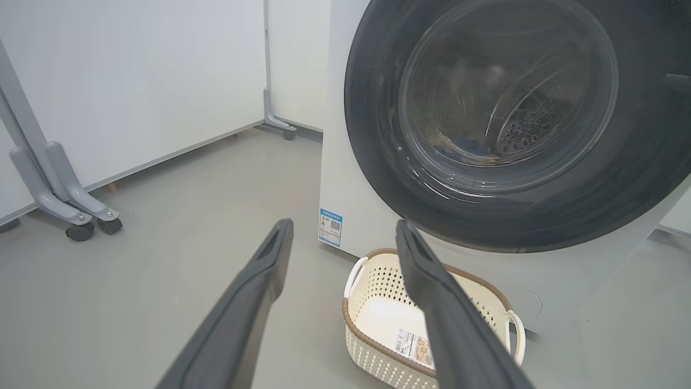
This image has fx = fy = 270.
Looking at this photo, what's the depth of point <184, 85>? Maybe 975 millimeters.
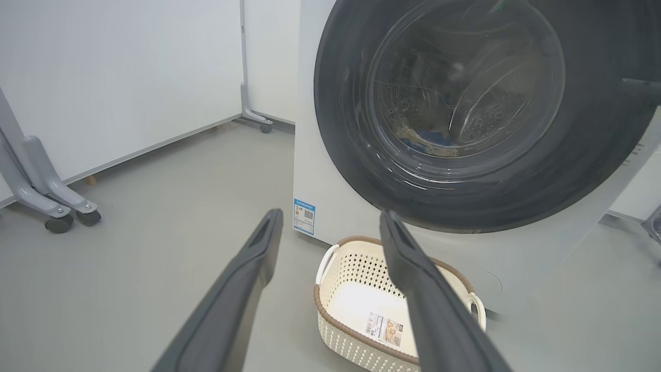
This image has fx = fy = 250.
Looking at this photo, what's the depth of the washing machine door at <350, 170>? Maybe 523 millimeters.
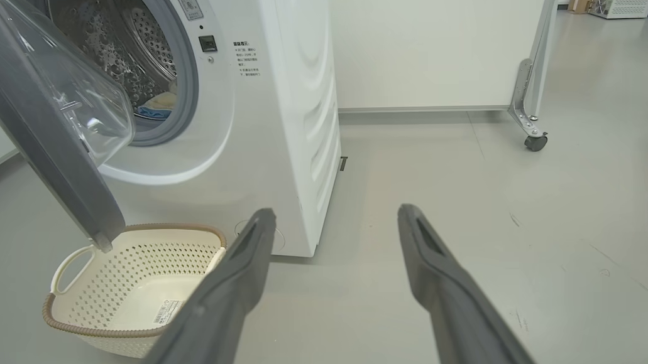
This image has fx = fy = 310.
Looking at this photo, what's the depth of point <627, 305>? Maybe 525 millimeters.
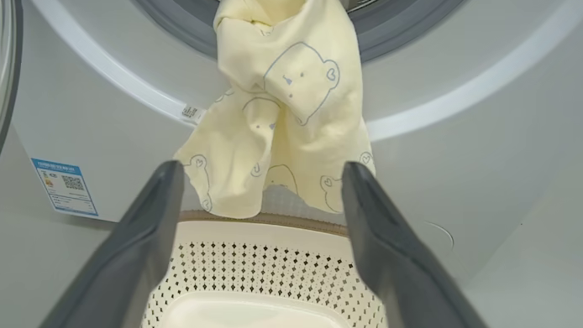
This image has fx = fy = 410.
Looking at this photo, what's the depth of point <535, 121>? Maybe 366 millimeters.
